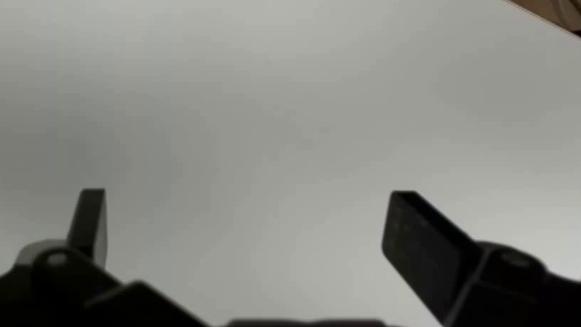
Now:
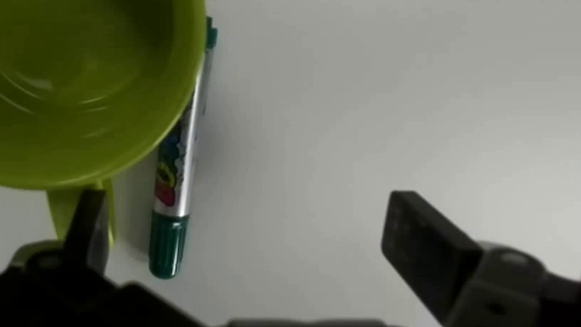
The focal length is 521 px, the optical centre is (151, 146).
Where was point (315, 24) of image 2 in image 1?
hidden
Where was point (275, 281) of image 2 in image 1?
out of view
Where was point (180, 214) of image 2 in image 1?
out of view
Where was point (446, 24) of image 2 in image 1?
[240, 306]
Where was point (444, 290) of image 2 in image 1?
on the gripper
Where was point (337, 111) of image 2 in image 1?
out of view
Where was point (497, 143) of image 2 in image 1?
out of view
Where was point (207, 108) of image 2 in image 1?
out of view
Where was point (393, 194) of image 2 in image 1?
on the gripper
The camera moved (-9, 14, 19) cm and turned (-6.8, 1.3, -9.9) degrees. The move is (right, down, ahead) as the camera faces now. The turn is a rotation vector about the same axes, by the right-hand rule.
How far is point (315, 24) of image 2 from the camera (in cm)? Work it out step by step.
Same point in image 1: hidden, so can't triangulate
Depth ≈ 22.8 cm
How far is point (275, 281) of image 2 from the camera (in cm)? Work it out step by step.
Same point in image 1: out of view, so can't triangulate
Depth ≈ 26.1 cm
